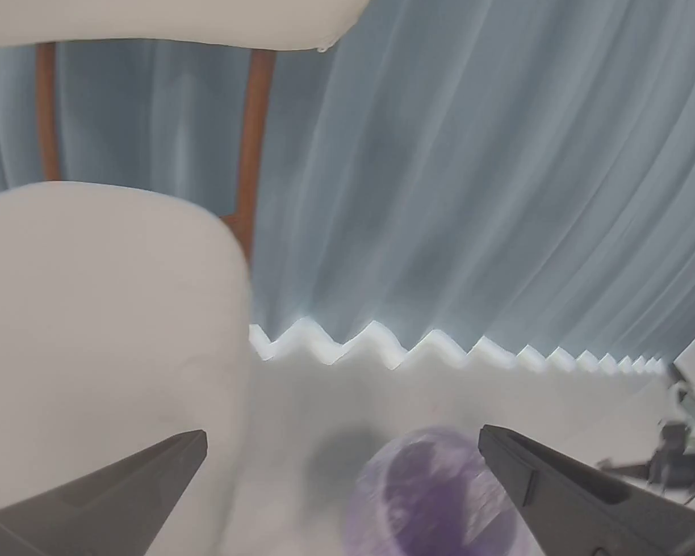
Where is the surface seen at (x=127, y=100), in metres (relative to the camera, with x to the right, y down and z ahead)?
(-0.364, -0.303, 0.373)

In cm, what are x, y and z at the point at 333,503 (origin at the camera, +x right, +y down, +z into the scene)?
(-2.4, 42.4, 46.5)

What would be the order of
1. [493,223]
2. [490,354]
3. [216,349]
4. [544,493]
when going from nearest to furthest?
[544,493]
[216,349]
[493,223]
[490,354]

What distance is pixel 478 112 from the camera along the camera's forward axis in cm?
50.7

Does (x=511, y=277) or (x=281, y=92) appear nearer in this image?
(x=281, y=92)

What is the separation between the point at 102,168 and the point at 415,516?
736 millimetres

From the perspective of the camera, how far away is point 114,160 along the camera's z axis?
16.32 inches

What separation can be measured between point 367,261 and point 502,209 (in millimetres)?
328

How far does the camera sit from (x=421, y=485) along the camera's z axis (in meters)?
0.353

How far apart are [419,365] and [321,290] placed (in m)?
0.398

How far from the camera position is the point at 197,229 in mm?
303

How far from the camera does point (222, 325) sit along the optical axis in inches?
9.89

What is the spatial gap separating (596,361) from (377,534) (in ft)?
4.413

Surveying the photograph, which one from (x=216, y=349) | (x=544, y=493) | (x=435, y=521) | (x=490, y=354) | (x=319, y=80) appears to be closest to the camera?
(x=544, y=493)

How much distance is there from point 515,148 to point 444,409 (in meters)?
0.680

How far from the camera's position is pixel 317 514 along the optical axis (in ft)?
1.447

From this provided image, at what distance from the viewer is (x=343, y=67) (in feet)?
1.467

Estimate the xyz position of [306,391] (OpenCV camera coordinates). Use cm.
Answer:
(-9.4, 26.1, 64.6)

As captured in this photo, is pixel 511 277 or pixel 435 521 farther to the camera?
pixel 511 277

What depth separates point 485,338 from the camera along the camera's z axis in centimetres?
90.3

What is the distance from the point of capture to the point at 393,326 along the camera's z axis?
0.857 meters

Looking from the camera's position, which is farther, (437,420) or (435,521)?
(437,420)

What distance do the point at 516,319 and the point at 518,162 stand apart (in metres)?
0.556
